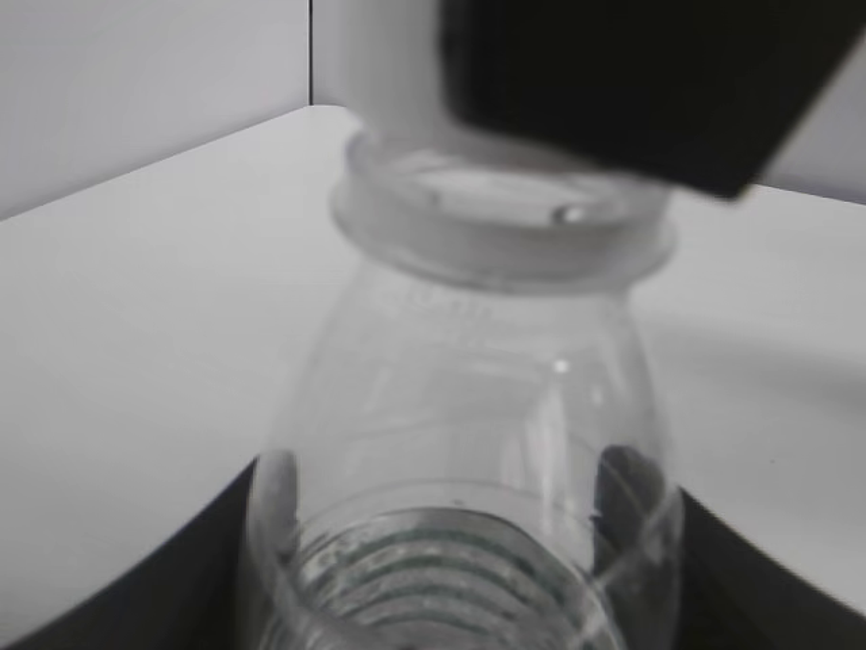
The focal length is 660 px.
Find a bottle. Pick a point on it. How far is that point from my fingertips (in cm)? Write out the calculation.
Where the fingertips would meet: at (448, 499), depth ≈ 12.0 cm
Bottle: at (504, 400), depth ≈ 31.2 cm
Ahead = object depth - fingertip depth = 31.2 - 12.0 = 19.2 cm
Right of the fingertips ≈ 3.1 cm
Down from the fingertips ≈ 1.0 cm
Straight-line distance = √(ahead² + right² + down²) = √(19.2² + 3.1² + 1.0²) = 19.5 cm
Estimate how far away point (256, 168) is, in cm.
51.5
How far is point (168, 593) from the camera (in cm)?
7.6
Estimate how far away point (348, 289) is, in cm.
37.9
